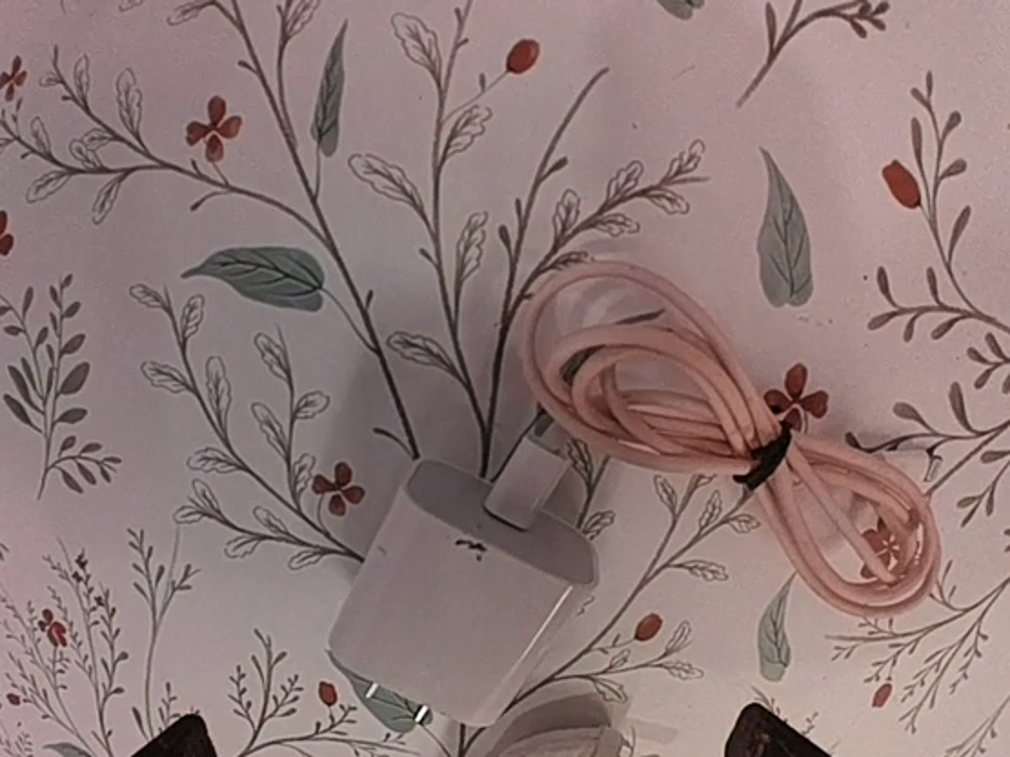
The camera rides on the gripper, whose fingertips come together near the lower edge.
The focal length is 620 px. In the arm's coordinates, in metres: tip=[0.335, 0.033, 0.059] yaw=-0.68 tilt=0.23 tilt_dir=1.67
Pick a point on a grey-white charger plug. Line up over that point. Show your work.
Grey-white charger plug: pixel (470, 581)
Spot straight below the gripper: (489, 668)
Gap right in the picture ≈ -0.004 m
Gap up in the picture ≈ 0.020 m
Picture right, in the arm's axes = (cos(yaw), sin(yaw)) = (cos(-0.68), sin(-0.68)) = (0.778, -0.629)
Picture up, in the arm's axes = (-sin(yaw), cos(yaw)) = (0.629, 0.778)
Move = gap right × picture right + gap up × picture up = -0.004 × (0.778, -0.629) + 0.020 × (0.629, 0.778) = (0.009, 0.018) m
Target = tip + move = (0.335, 0.033) + (0.009, 0.018) = (0.344, 0.051) m
Distance to move = √(0.009² + 0.018²) = 0.02012 m
Lined up to begin with (within 0.02 m)? 0.02012 ≥ 0.02, so no
